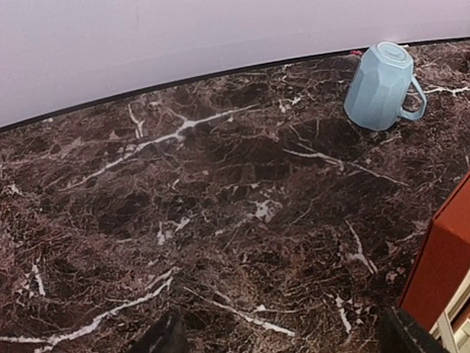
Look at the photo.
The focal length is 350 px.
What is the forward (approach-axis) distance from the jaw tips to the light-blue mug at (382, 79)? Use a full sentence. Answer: The remaining forward travel before the fingers are even with the light-blue mug at (382, 79) is 36.5 centimetres.
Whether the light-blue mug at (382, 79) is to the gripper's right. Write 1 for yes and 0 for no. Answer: 1
